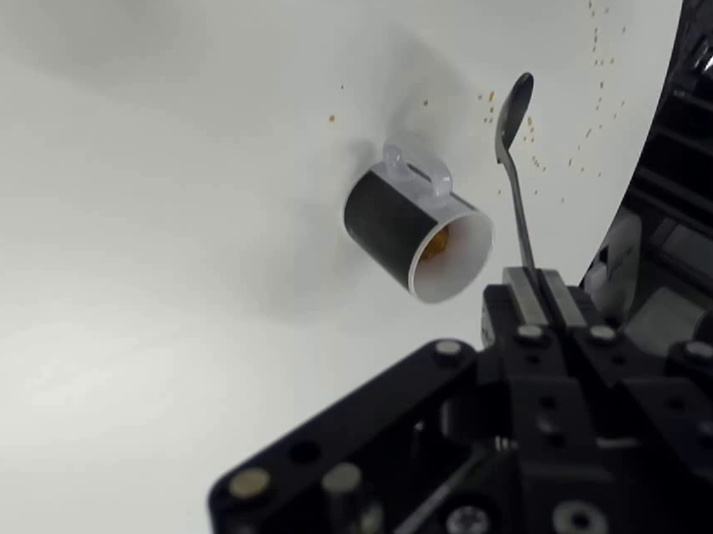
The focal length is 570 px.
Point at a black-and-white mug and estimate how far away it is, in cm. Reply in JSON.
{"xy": [425, 234], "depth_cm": 42.2}
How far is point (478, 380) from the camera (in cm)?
11.7
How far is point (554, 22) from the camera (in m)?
0.534
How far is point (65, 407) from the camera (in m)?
0.418
